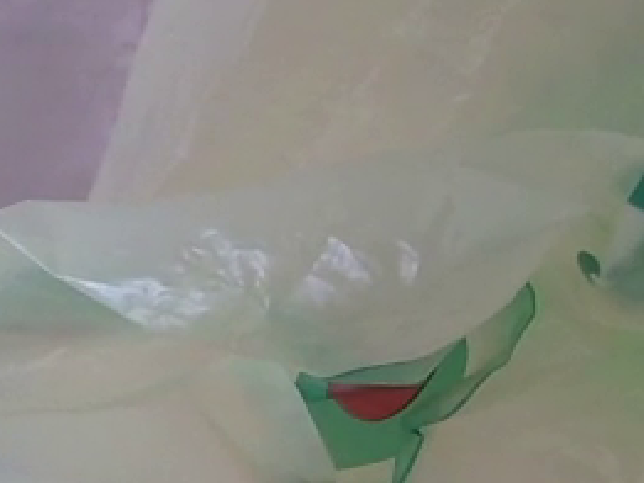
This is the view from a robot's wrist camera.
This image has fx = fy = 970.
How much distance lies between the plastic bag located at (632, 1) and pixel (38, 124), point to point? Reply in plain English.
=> About 345 millimetres.
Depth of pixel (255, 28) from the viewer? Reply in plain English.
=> I'd estimate 317 millimetres.
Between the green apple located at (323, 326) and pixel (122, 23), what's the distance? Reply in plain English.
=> I can't tell, because I don't see any green apple.
